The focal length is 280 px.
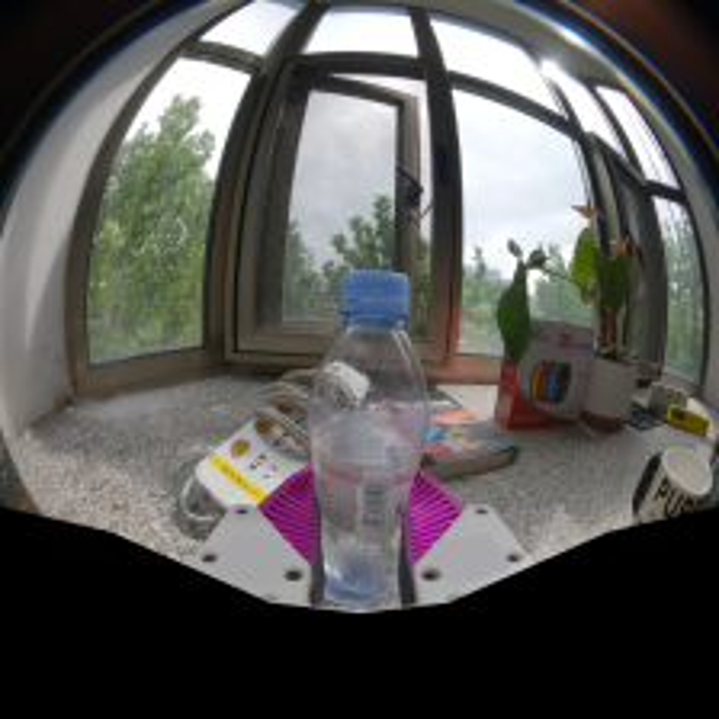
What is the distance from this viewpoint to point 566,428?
446 mm

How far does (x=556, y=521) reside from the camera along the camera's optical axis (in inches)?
8.15

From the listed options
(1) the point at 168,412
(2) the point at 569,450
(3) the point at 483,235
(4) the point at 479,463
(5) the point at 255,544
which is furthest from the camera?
(3) the point at 483,235

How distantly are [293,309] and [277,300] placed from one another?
5.2cm

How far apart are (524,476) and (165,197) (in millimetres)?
951

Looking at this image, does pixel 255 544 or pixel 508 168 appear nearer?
pixel 255 544

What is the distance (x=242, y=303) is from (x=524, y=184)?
95.7 centimetres

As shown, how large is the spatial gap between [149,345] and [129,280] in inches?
7.02

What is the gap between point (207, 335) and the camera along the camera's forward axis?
0.72m

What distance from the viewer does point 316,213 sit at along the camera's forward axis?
672 mm

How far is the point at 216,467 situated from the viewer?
0.718 ft

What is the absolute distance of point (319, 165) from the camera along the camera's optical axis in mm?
638

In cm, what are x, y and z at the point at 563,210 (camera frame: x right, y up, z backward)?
(72.8, 53.1, -68.8)

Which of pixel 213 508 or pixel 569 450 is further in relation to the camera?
pixel 569 450

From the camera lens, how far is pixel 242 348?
68.8 cm

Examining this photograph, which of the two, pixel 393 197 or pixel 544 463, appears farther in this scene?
pixel 393 197

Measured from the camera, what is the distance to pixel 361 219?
0.68 meters

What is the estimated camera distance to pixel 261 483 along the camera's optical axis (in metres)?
0.23

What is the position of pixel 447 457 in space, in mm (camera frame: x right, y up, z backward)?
(112, -126, -332)

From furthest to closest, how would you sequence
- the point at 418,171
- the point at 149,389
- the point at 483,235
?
1. the point at 483,235
2. the point at 418,171
3. the point at 149,389

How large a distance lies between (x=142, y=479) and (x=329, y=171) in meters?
0.80

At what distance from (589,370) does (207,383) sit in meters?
0.88

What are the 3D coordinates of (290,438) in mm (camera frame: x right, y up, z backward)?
(-76, -87, -293)
